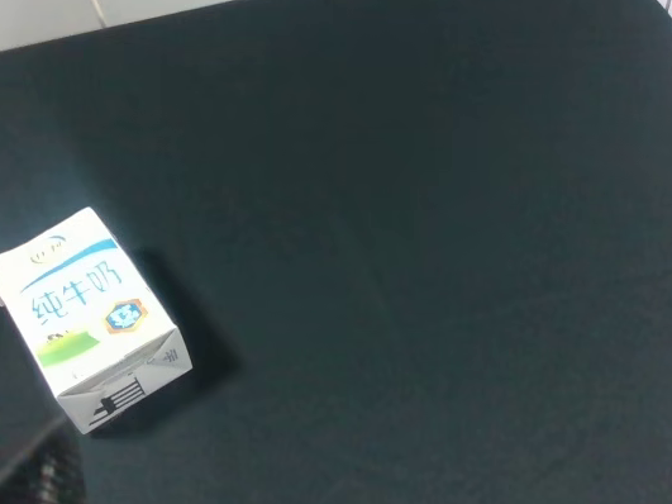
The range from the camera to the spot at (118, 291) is 15.8 inches.
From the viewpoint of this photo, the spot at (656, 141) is 19.4 inches away.
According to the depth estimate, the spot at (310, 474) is 14.7 inches from the camera.
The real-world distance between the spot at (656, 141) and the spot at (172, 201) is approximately 12.5 inches.
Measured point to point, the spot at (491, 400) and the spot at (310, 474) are 3.9 inches apart.
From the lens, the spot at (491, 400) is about 15.2 inches away.
